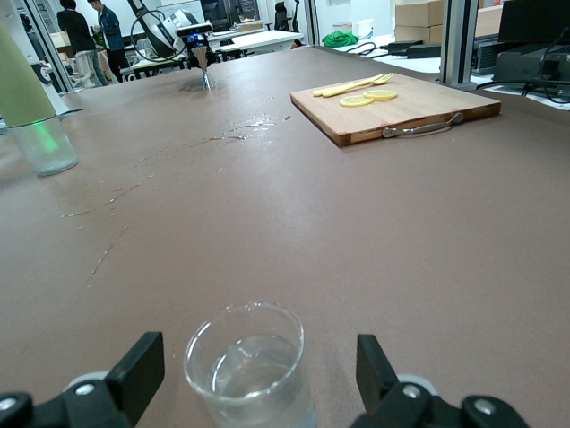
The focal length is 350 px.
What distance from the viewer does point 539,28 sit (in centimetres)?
60.0

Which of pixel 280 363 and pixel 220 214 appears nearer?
pixel 280 363

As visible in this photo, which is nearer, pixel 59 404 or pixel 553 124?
pixel 59 404

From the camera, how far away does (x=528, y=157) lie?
36.3 cm

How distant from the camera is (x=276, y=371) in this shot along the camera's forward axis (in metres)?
0.187

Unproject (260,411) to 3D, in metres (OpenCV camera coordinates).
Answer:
(-0.011, 0.088, 0.153)

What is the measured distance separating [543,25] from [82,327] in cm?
79.4

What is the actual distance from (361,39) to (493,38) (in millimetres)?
924

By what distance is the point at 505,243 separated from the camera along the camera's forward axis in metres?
0.251

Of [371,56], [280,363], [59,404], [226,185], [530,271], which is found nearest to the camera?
[59,404]

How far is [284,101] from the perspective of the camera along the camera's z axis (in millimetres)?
750

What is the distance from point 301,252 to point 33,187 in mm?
474

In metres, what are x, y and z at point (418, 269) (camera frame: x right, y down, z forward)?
(0.093, 0.039, 0.242)

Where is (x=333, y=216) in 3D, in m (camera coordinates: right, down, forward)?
(0.045, 0.003, 0.320)

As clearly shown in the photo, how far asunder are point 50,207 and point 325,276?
39.0 cm

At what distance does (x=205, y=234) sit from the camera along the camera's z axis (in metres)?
0.329

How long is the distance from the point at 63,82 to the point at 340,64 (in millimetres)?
1293

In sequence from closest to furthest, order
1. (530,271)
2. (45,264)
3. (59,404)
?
(59,404), (530,271), (45,264)

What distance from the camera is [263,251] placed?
0.291m

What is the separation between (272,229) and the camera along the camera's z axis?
31.8 centimetres

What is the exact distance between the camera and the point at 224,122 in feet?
2.247

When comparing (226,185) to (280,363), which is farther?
(226,185)

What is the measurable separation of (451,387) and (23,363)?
0.846ft
